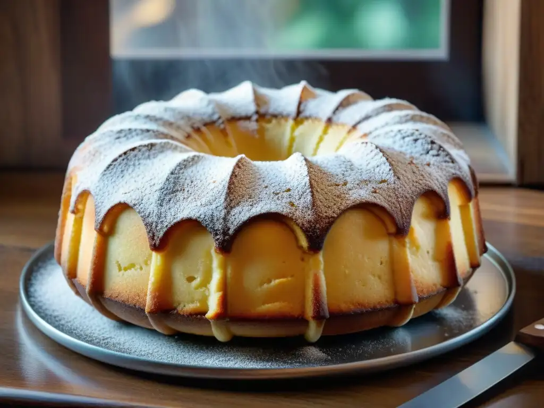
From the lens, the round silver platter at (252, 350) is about 65.8 cm away.
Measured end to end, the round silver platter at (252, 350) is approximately 27.5 cm.
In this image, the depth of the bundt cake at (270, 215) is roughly 64.2 cm.
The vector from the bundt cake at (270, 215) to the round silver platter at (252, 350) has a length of 8.1 cm.
